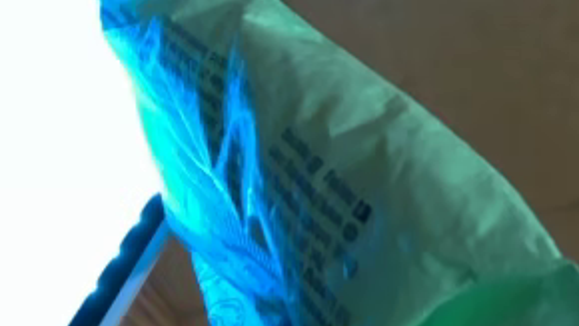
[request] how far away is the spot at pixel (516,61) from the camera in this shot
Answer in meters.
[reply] Maybe 0.207 m.
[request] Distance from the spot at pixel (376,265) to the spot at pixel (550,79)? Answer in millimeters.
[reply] My estimate is 165 mm.
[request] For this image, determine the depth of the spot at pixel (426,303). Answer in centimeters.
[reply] Its depth is about 6.5 cm.
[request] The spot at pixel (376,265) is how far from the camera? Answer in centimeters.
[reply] The camera is 6.9 cm from the spot at pixel (376,265).
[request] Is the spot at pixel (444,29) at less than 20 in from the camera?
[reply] Yep.
